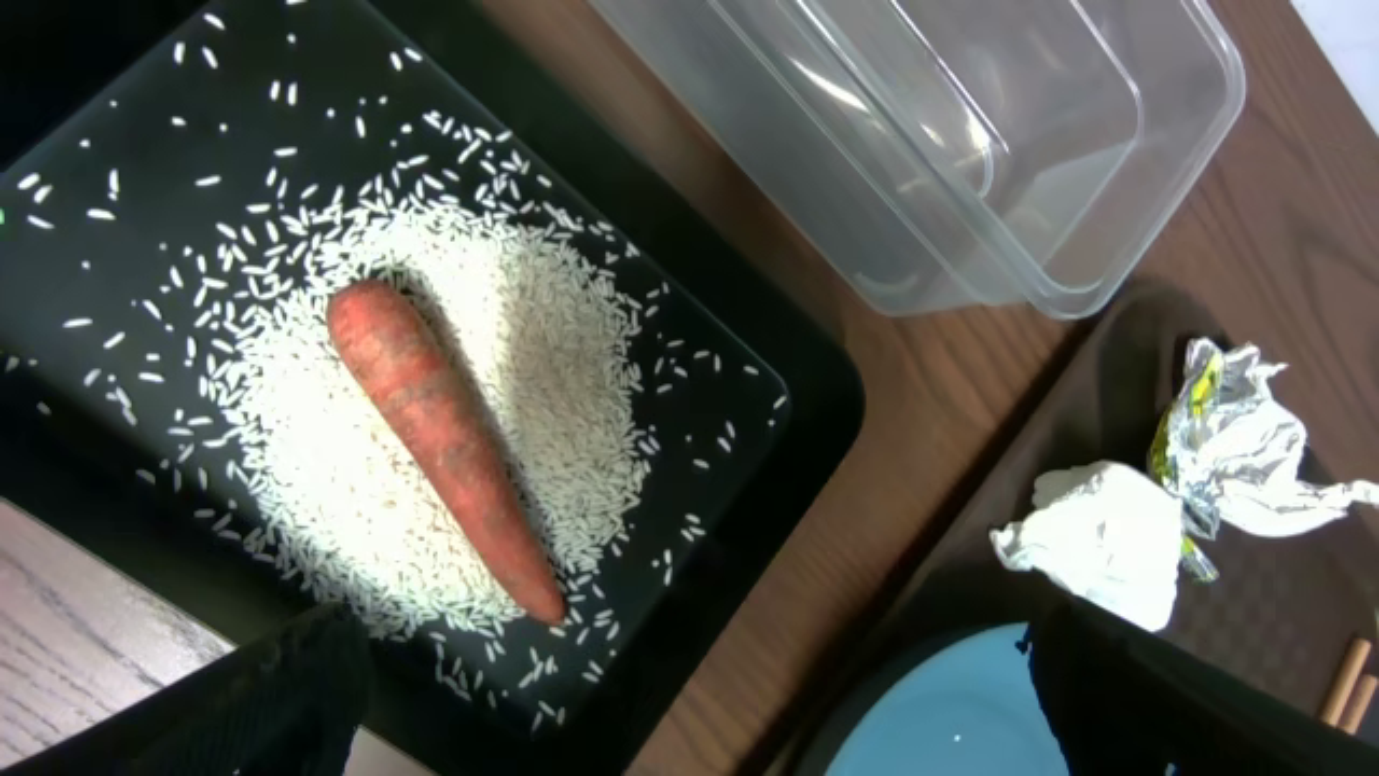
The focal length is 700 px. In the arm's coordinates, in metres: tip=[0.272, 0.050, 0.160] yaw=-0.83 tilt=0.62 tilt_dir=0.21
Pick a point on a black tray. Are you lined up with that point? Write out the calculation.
Black tray: pixel (70, 453)
Going straight down, the gripper lands at: (533, 511)
Offset right in the image ~ -0.137 m
Offset up in the image ~ 0.019 m
Image right, in the arm's axes = (cos(yaw), sin(yaw)) = (cos(-0.83), sin(-0.83)) = (0.675, -0.738)
Image up, in the arm's axes = (-sin(yaw), cos(yaw)) = (0.738, 0.675)
Move = offset right * image right + offset up * image up = -0.137 * (0.675, -0.738) + 0.019 * (0.738, 0.675) = (-0.078, 0.114) m
New position = tip + move = (0.272, 0.050) + (-0.078, 0.114) = (0.194, 0.164) m
Length of the move = sqrt((-0.078)**2 + 0.114**2) = 0.138 m
Lined up (within 0.02 m)? 0.138 >= 0.02, so no
